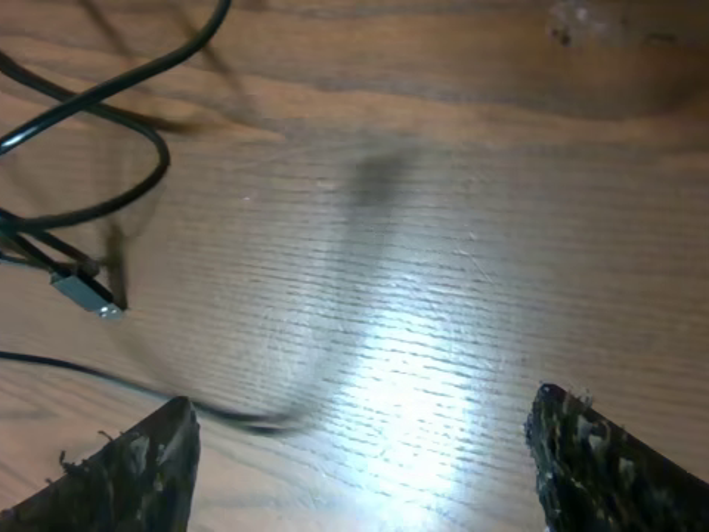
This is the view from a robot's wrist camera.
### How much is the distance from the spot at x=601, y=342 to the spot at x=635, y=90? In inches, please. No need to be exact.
It's about 4 in.

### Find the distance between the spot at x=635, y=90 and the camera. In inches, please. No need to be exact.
6 in or so.

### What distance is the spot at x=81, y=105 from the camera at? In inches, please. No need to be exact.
Roughly 9 in.

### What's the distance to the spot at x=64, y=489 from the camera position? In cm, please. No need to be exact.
Its depth is about 6 cm.

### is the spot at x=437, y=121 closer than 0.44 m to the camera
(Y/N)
Y

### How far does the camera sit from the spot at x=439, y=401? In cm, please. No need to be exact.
It's about 21 cm away.

